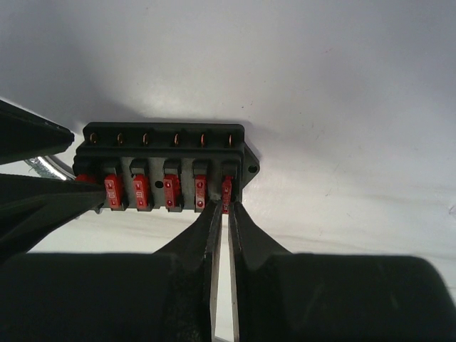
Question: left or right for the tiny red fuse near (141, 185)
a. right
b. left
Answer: b.

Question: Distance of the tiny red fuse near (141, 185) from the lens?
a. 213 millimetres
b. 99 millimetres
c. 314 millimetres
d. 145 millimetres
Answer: d.

